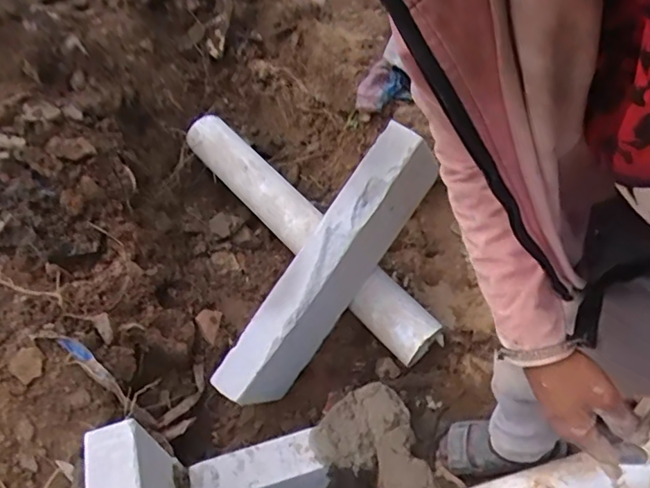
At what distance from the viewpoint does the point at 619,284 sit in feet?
1.72

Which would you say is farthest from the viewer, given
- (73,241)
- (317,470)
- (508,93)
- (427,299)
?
(427,299)

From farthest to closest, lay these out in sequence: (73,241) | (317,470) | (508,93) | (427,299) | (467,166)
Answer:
(427,299), (73,241), (317,470), (467,166), (508,93)

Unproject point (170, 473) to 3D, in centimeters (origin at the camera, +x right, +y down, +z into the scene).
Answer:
(-27.2, 40.3, 96.1)

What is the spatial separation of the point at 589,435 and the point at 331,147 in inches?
43.32

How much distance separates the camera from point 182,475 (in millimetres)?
994

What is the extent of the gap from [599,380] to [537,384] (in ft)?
0.16

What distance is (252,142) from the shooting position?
5.318 feet

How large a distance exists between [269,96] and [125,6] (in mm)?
499

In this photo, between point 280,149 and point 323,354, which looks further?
point 280,149

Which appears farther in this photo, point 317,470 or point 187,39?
point 187,39

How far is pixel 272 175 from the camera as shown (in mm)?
1392

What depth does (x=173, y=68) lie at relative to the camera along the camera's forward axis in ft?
5.13

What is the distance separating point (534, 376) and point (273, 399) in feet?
2.63

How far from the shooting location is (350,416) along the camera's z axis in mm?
1027

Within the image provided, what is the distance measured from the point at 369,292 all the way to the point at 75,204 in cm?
65.4

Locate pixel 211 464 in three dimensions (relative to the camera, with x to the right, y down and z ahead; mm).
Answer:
(-209, 404, 1004)

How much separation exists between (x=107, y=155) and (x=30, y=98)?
243 millimetres

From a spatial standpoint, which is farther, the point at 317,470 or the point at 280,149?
the point at 280,149

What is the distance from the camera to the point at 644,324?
0.53 metres

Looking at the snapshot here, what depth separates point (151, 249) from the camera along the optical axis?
123.5cm

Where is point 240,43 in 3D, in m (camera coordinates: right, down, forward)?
(-0.258, -0.611, 1.667)

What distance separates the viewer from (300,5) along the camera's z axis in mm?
1603
